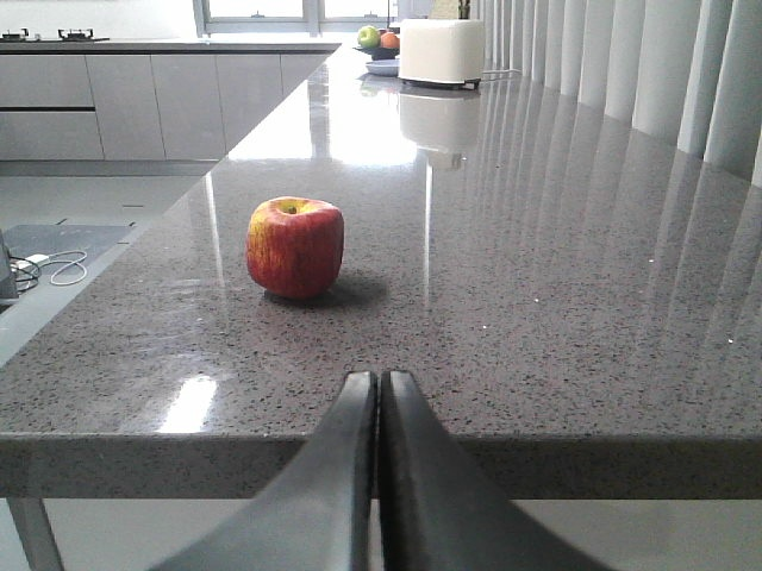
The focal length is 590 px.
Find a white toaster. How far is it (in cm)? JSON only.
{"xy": [441, 50], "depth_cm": 150.2}
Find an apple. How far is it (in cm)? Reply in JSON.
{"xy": [295, 245], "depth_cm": 39.2}
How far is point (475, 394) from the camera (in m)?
0.32
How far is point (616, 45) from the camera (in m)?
1.11
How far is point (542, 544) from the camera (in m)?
0.07
